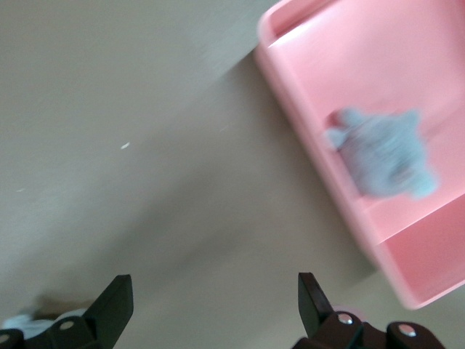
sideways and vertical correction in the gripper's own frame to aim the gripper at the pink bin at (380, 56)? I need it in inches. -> 7.0 inches to the right, then 6.9 inches up
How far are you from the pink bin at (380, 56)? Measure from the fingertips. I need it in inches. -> ~12.0 inches
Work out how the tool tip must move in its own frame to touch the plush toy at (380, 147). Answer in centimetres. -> 18.1 centimetres to the right, then 7.4 centimetres up, then 16.6 centimetres forward
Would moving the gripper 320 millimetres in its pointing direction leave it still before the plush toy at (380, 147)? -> no
